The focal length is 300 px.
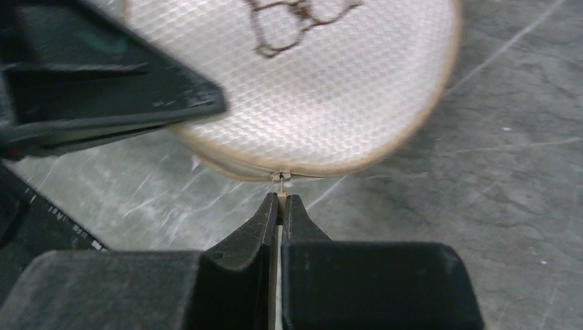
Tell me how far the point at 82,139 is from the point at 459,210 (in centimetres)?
23.6

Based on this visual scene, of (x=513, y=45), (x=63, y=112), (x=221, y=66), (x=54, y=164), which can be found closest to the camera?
(x=63, y=112)

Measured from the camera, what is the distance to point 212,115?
0.469 ft

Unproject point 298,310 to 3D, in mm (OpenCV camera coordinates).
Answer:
(0, 15, 29)

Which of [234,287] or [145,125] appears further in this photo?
[145,125]

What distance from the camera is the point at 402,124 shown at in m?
0.150

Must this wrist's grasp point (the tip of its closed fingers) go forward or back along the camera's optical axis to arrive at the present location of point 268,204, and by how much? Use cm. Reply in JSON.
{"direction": "back", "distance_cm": 2.5}

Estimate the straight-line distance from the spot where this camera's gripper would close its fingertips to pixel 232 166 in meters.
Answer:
0.032

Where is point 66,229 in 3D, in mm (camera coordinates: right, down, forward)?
(-224, 64, 286)

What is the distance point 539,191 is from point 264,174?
7.78 inches

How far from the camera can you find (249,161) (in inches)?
5.71

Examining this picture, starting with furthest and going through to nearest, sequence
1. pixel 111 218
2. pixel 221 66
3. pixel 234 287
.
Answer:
pixel 111 218
pixel 221 66
pixel 234 287

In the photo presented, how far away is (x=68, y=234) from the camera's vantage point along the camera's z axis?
28.5 cm

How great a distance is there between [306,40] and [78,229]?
11.10 inches

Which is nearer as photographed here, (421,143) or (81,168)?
(421,143)

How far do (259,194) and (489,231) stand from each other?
0.576 ft

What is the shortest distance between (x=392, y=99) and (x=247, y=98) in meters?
0.073

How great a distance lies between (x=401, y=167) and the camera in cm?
23.2

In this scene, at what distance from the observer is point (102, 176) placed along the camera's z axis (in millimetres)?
289

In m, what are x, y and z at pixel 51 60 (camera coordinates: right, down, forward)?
(-0.094, -0.040, 0.113)

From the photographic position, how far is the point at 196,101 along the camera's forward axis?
0.137 meters

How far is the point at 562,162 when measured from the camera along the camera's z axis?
209 millimetres

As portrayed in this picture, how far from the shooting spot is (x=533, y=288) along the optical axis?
0.659 ft

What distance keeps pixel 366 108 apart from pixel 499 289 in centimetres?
16.5

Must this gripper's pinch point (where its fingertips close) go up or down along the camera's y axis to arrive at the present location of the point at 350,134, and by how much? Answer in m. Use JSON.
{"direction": "up", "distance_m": 0.033}

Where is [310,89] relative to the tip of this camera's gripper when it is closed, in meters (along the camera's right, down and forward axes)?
(0.012, -0.056, 0.001)

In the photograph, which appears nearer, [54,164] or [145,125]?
[145,125]
